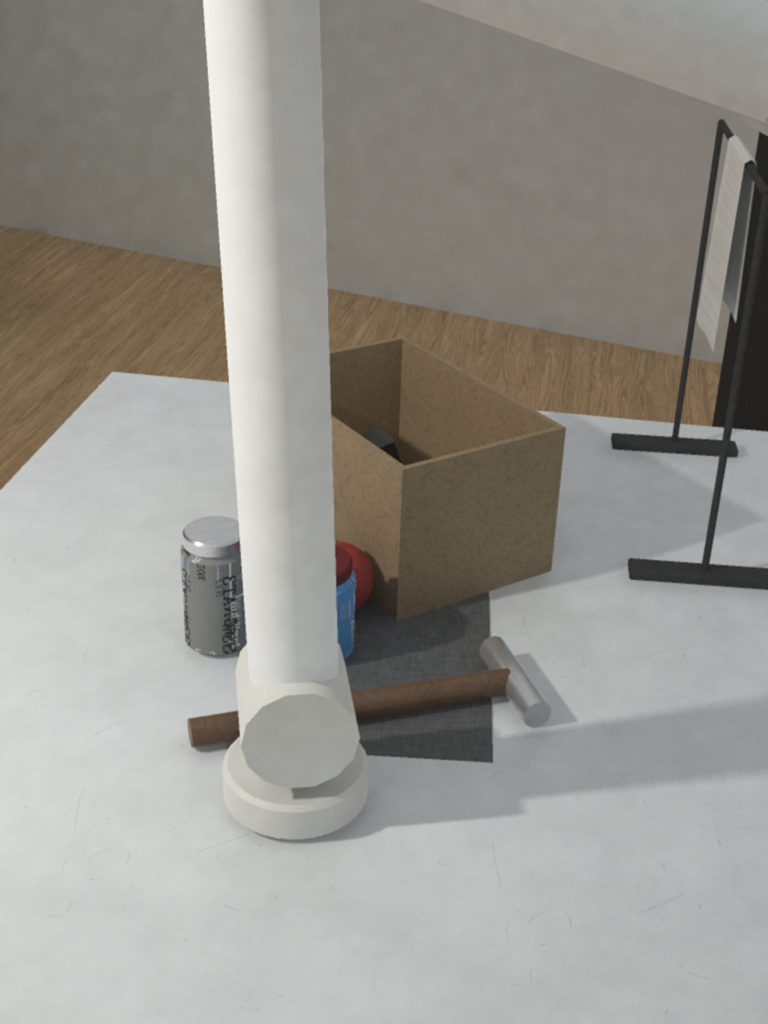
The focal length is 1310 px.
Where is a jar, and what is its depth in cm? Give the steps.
Pixel: (213, 586)
Opposite edges: (207, 516), (217, 656)
Size in pixels = sqrt((217 - 207)^2 + (656 - 516)^2) = 140 px
Physical size: about 13.4 cm
Distance = focal length * physical size / size in pixels = 1310 * 13.4 / 140 = 125.4 cm
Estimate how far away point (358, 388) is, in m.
1.540
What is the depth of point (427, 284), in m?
4.157
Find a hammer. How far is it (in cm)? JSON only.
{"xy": [418, 696], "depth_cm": 117.0}
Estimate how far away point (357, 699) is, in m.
1.157
